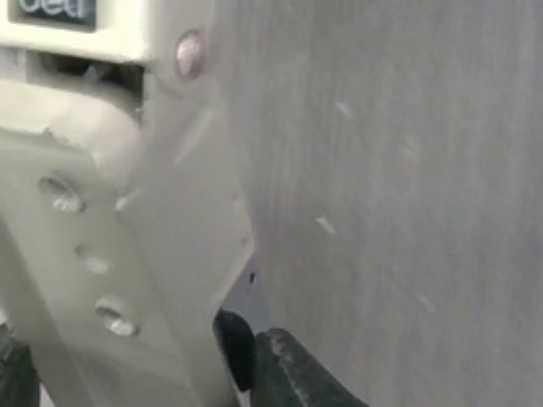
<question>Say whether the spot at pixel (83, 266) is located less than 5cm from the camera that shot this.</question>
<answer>no</answer>
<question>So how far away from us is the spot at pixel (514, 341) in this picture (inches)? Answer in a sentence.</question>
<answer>From where the picture was taken, the spot at pixel (514, 341) is about 10.0in away.</answer>
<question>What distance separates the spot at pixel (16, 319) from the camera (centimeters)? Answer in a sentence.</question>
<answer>The distance between the lens and the spot at pixel (16, 319) is 12.2cm.</answer>
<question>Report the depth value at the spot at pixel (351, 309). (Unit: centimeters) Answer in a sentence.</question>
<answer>The spot at pixel (351, 309) is at a depth of 25.3cm.</answer>
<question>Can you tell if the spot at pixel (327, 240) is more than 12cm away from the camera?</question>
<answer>yes</answer>
